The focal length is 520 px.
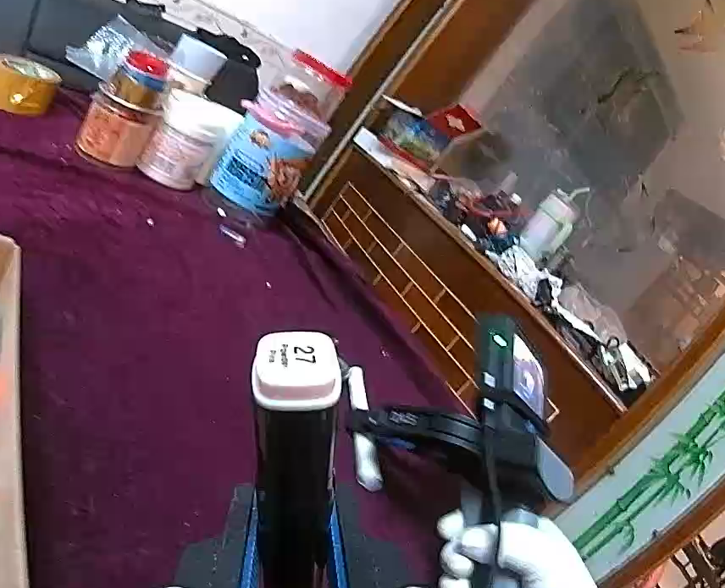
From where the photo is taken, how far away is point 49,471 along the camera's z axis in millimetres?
207

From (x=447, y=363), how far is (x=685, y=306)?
58.8cm

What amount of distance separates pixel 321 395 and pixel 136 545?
0.19 metres

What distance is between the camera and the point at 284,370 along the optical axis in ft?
0.26

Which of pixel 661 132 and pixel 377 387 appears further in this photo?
pixel 661 132

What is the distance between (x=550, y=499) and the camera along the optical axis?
28.1 cm

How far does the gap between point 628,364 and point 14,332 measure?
1081mm

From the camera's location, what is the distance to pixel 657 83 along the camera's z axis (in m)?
1.16

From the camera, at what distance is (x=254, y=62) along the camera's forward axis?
1.71m

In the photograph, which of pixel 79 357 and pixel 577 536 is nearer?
pixel 79 357

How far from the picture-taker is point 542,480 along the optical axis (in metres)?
0.27

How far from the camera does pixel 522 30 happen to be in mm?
1540

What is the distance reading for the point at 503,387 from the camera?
314 mm

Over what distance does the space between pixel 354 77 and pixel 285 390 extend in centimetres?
187.4

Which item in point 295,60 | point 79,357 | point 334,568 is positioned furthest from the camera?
point 295,60

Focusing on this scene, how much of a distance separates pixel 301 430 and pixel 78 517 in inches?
7.31

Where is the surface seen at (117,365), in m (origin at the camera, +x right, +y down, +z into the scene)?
(-0.155, 0.043, 0.301)

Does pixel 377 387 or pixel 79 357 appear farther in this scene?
pixel 377 387

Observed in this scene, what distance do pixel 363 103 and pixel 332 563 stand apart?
6.158ft

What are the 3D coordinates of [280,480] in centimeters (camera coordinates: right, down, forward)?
(-1.4, 3.3, 8.7)

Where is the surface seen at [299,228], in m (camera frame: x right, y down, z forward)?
(-0.083, -0.089, 0.697)

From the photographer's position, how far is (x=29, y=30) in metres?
1.10

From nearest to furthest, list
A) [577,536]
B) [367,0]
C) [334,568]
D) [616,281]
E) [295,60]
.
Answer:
1. [334,568]
2. [295,60]
3. [577,536]
4. [616,281]
5. [367,0]
